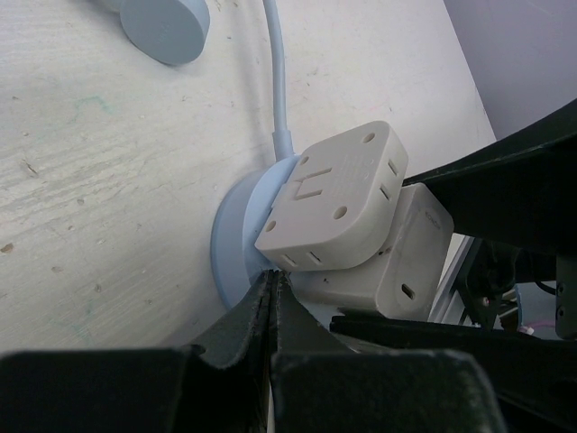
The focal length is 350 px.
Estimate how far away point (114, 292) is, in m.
0.136
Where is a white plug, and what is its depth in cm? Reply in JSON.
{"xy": [329, 220], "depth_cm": 12.0}
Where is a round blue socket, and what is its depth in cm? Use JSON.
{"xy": [167, 29], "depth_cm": 15.4}
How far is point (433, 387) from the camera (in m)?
0.032
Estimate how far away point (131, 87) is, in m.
0.158
